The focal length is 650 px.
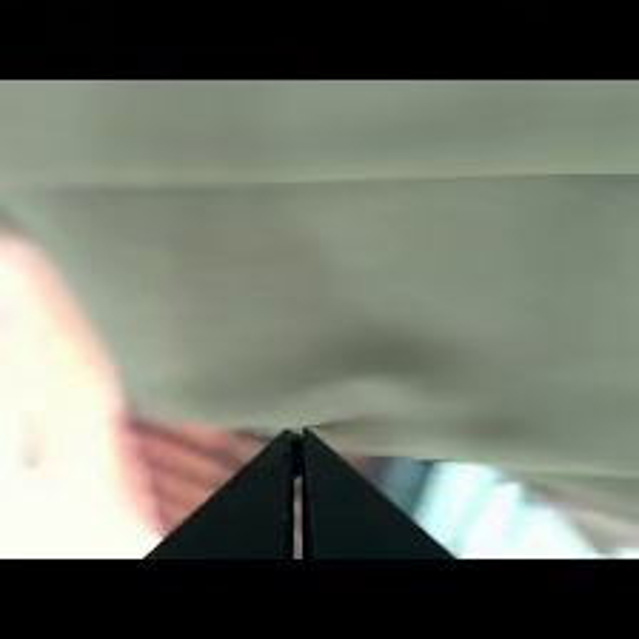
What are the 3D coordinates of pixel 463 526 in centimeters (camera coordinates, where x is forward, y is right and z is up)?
(45.9, 13.1, -12.0)

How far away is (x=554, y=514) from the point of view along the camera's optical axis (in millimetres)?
435

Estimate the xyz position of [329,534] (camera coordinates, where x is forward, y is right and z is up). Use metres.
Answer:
(0.113, 0.009, -0.031)

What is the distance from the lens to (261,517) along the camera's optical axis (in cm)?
11.6

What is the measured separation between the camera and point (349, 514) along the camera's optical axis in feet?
0.383

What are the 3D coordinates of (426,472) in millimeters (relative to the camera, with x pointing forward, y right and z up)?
(449, 102, -81)

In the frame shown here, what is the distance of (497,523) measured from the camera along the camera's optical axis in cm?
45.1

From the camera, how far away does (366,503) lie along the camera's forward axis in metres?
0.122

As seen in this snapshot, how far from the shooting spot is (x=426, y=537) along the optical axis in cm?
10.9

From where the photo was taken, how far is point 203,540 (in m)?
0.107

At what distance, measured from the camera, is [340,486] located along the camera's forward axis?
13.0cm

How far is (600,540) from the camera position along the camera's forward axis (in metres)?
0.433
